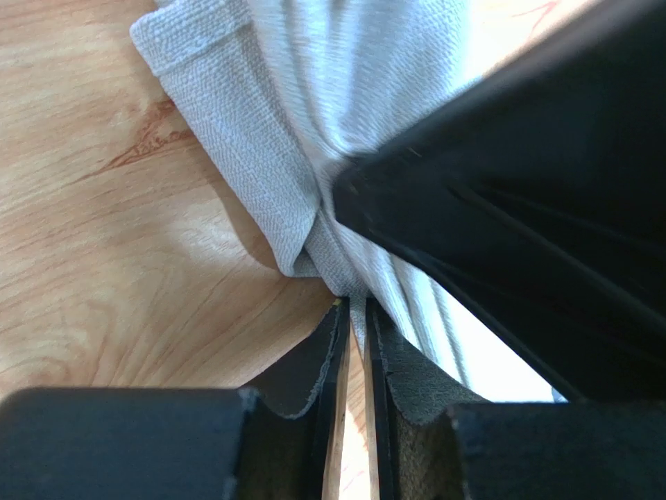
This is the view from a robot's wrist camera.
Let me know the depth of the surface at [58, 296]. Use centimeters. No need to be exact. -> 10 cm
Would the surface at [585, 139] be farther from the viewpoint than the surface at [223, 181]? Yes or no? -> No
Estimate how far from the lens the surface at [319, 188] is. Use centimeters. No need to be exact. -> 13 cm
